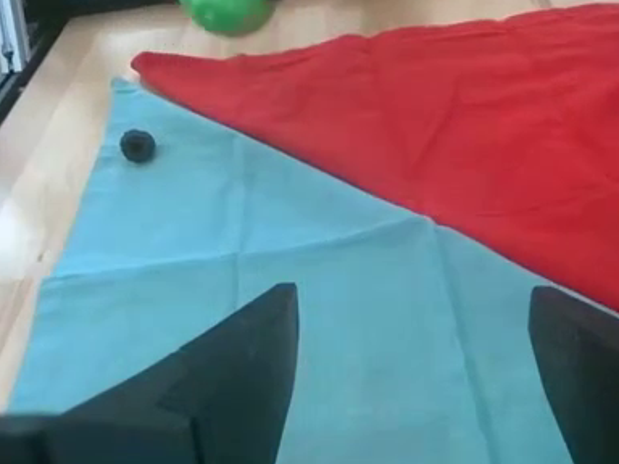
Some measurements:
Query: Of point column 55, row 197 and point column 589, row 261, which one is farther from the camera?
Result: point column 55, row 197
Query: Please compute the straight-line distance between point column 374, row 335 and point column 218, row 157. Use inches. Roughly is fine.
Result: around 7 in
Query: Depth estimate for point column 374, row 335, please. Use inches. Roughly is fine.
Result: around 10 in
Query: please estimate depth for point column 197, row 326
Use inches. Roughly is fine.
Result: around 11 in
Query: What's the as-the-crow-flies distance from point column 55, row 197 to point column 197, row 326? Use inches. Roughly is fine.
Result: around 7 in
Query: Depth reading at point column 469, row 71? Use inches. Roughly is fine.
Result: around 15 in
Query: Could you tell me how far apart point column 503, row 28 and point column 589, row 261 really are? Use inches. Roughly is fine.
Result: around 10 in
